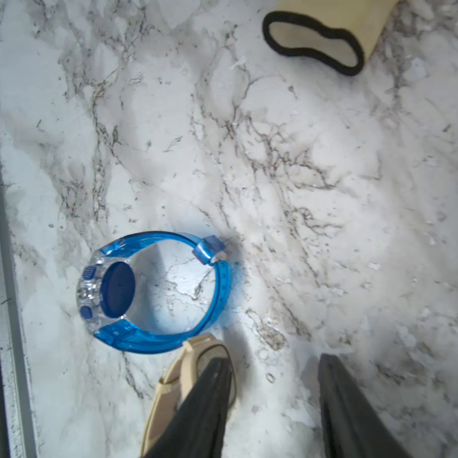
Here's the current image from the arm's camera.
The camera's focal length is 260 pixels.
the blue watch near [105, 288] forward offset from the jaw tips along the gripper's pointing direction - 4.5 cm
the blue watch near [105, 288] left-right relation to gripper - left
